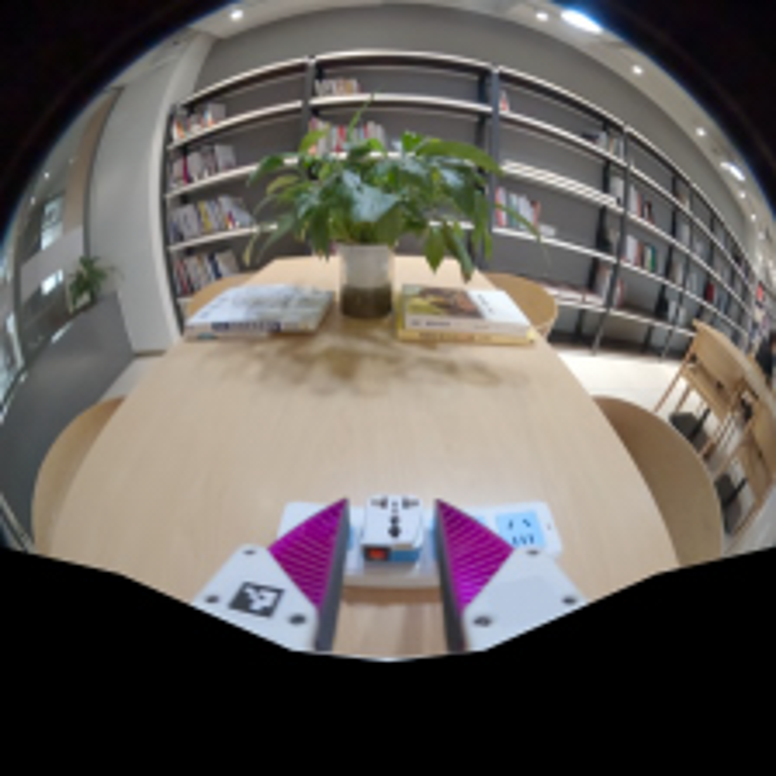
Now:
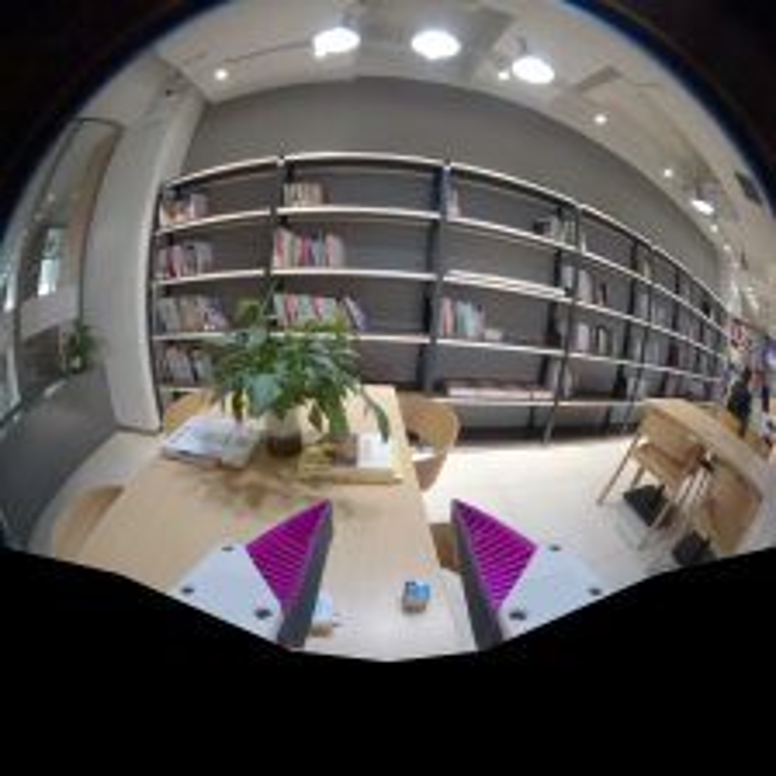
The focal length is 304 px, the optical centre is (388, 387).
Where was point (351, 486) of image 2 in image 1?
[478, 347]
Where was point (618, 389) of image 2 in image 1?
[659, 311]
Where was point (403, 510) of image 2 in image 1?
[554, 377]
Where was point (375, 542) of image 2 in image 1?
[544, 415]
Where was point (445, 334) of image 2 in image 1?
[499, 223]
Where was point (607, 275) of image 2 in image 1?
[653, 197]
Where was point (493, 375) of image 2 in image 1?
[544, 275]
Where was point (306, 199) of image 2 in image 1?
[341, 91]
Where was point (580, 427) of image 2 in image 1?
[623, 342]
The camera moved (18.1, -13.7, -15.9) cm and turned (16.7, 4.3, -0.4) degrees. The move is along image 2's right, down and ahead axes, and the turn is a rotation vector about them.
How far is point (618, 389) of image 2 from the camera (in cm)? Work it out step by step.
In image 1: (659, 311)
Lens distortion: too large to triangulate
Depth by eye: about 250.4 cm
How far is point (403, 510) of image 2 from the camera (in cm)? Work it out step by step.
In image 1: (554, 377)
Lens distortion: too large to triangulate
Depth by eye: about 55.6 cm
